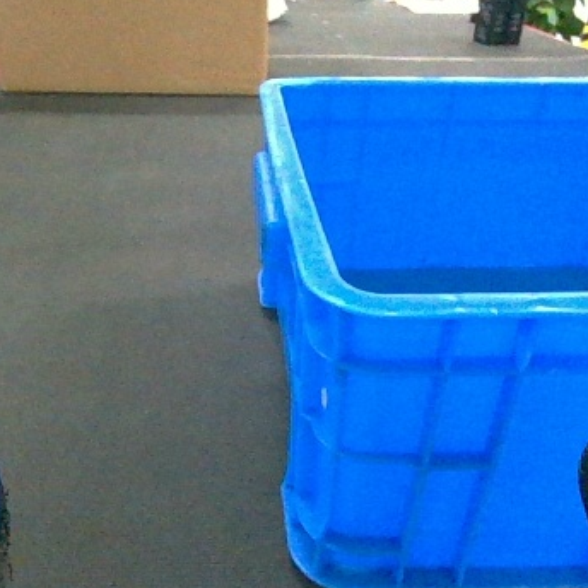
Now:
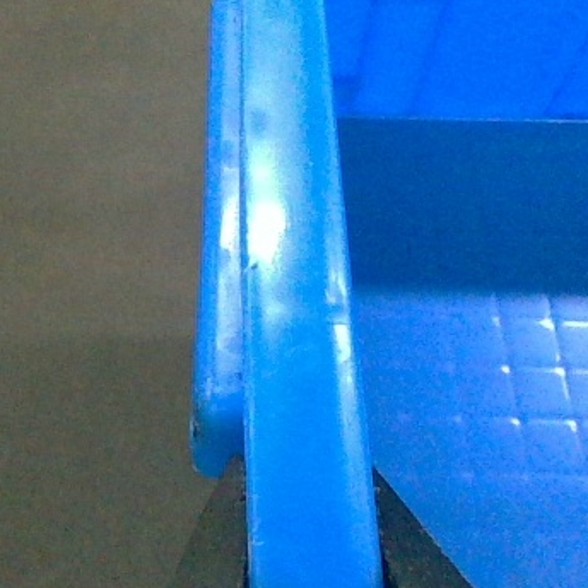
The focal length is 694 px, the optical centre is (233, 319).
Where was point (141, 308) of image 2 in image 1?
[186, 286]
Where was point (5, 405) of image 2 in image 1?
[96, 333]
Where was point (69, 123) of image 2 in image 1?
[119, 195]
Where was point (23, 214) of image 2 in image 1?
[92, 242]
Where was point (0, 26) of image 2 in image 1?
[58, 144]
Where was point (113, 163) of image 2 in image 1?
[155, 215]
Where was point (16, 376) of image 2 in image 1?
[100, 320]
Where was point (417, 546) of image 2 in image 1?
on the gripper
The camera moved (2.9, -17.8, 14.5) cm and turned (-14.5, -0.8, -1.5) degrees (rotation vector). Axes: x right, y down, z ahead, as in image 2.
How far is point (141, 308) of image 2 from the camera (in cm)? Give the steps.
Same point in image 1: (186, 286)
Lens distortion: small
Corrected for the turn = (186, 286) rotated by (14.5, 0.8, 1.5) degrees = (197, 103)
Parallax in y = 103 − 308 = -205 px
Pixels from centre = 103 − 319 = -216 px
Depth = (focal length × move down − pixels from centre × move ahead) ÷ parallax = (694 × (-17.8) − (-216) × 14.5) ÷ (-205) = (-12353.2 − (-3132)) ÷ (-205) = -9221.2 ÷ (-205) = 45.0 cm
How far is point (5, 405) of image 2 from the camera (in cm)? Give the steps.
Same point in image 1: (96, 333)
Lens distortion: small
Corrected for the turn = (96, 333) rotated by (14.5, 0.8, 1.5) degrees = (104, 151)
Parallax in y = 151 − 405 = -254 px
Pixels from centre = 151 − 319 = -168 px
Depth = (focal length × move down − pixels from centre × move ahead) ÷ parallax = (694 × (-17.8) − (-168) × 14.5) ÷ (-254) = (-12353.2 − (-2436)) ÷ (-254) = -9917.2 ÷ (-254) = 39.0 cm
